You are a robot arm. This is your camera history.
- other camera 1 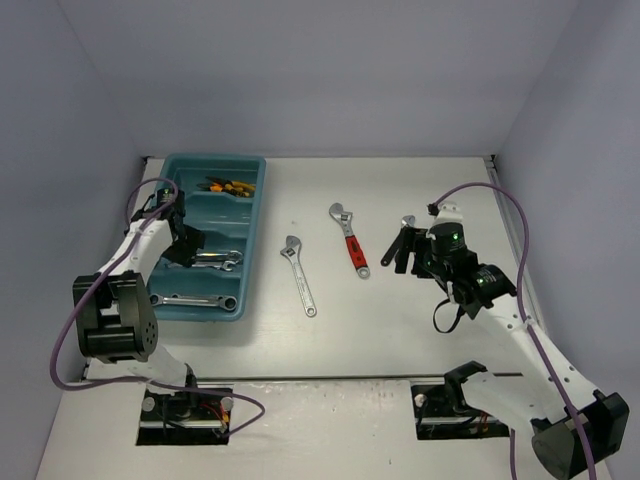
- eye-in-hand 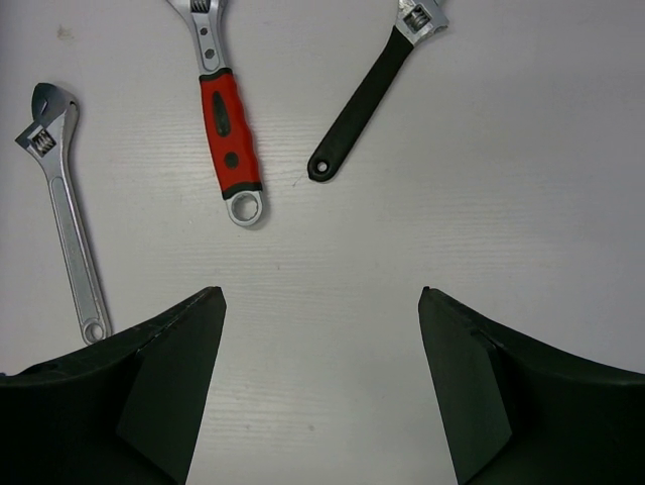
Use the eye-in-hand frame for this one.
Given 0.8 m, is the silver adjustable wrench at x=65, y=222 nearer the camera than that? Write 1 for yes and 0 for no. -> 1
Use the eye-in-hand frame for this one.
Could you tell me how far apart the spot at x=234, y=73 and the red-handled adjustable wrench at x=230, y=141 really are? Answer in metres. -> Roughly 0.065 m.
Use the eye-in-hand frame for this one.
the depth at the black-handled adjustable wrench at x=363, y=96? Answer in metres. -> It's 0.310 m away.
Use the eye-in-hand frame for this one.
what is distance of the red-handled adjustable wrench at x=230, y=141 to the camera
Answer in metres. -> Around 0.319 m.
